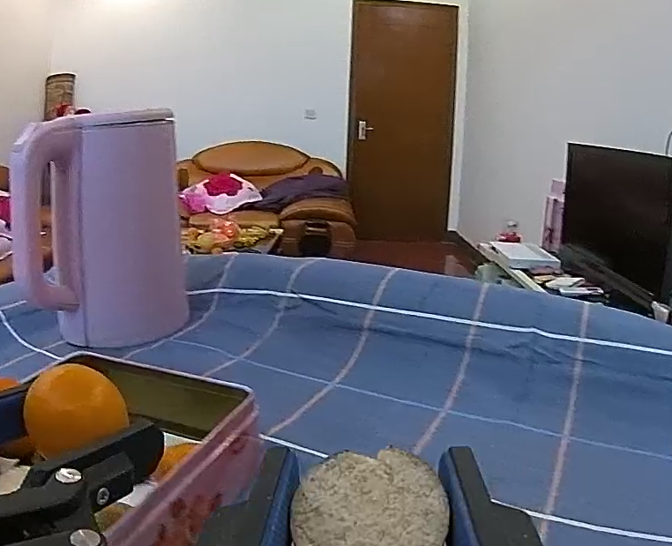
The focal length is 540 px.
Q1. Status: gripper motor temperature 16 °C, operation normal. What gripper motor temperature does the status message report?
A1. The reported gripper motor temperature is 16 °C.

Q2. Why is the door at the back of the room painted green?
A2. The door is brown, not green.

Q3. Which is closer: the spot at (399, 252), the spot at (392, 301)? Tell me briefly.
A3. Looks like the spot at (392, 301).

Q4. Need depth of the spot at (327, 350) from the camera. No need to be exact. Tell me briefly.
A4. Maybe 457 mm.

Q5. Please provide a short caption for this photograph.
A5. A gripper holds a round, speckled object above a table in a living room.

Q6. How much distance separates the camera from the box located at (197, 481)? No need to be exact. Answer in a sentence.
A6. The box located at (197, 481) sits about 231 mm away.

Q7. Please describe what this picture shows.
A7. The picture shows gripper jaws holding a round, pale, speckled object over a blue checked cloth, with a pink jug and a container of orange fruit nearby and a sofa, a door and a black screen in the background.

